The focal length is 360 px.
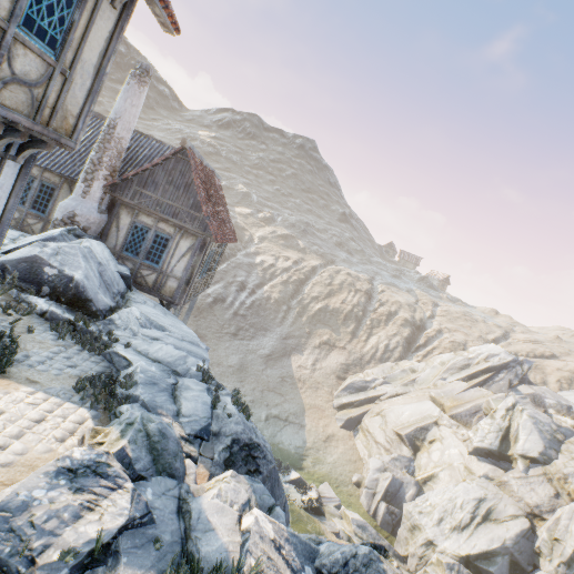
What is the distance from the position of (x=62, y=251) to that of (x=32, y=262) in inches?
29.4

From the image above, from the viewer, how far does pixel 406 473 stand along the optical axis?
2452 centimetres

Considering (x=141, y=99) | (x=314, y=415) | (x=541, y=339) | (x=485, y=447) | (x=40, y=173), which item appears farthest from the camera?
(x=541, y=339)

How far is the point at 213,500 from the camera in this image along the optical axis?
5188 mm

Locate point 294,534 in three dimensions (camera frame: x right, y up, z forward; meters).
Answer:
(0.12, -3.51, 5.33)

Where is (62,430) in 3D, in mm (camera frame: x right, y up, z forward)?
(-3414, -2162, 5624)

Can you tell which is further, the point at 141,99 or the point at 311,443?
the point at 311,443

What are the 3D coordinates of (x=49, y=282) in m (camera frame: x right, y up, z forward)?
(-6.30, 0.15, 9.52)

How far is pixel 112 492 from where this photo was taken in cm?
428

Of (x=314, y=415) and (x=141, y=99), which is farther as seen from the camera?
(x=314, y=415)

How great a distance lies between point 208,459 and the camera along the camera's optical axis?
6399 mm

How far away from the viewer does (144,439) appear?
17.9ft

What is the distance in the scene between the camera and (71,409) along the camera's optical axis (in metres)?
6.14

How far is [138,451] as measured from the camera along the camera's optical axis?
5105mm

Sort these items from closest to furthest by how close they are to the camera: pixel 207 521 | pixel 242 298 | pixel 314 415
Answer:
1. pixel 207 521
2. pixel 314 415
3. pixel 242 298

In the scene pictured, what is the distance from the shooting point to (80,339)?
8.52 meters

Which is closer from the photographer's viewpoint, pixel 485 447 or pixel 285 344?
pixel 485 447

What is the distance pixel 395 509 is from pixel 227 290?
27.2 meters

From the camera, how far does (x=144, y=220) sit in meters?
13.9

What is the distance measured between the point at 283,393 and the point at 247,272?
1912 cm

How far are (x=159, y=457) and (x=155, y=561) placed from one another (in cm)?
155

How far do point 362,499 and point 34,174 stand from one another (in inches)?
993

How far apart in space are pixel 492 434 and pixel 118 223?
85.5ft
